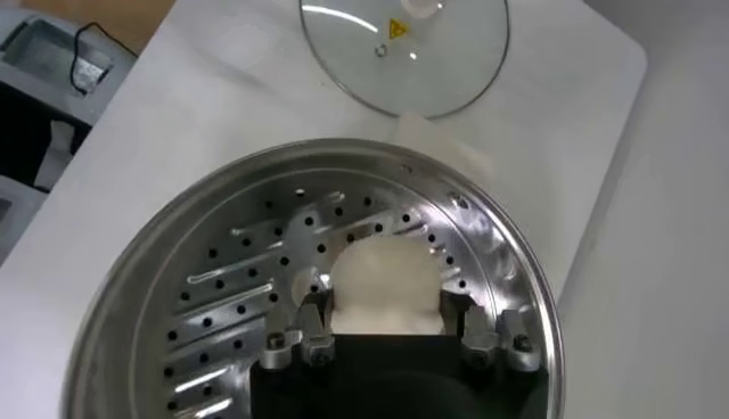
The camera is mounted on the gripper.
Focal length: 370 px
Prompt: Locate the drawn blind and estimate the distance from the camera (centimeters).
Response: drawn blind not visible

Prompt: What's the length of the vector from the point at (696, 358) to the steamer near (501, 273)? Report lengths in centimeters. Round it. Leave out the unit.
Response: 23

